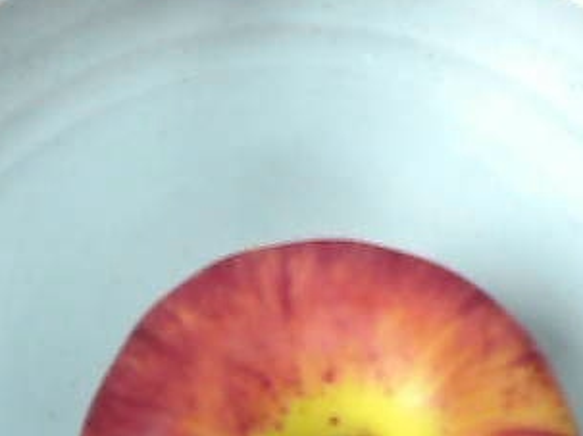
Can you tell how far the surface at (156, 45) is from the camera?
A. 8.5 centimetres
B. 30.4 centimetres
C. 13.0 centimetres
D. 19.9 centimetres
D.
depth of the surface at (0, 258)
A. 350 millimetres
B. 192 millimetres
B.
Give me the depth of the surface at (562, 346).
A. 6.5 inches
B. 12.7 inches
A.
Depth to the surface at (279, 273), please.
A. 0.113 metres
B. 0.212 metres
A.
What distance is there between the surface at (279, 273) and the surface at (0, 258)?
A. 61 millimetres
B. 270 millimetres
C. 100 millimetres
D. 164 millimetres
C.
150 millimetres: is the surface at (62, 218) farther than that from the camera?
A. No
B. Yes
B.
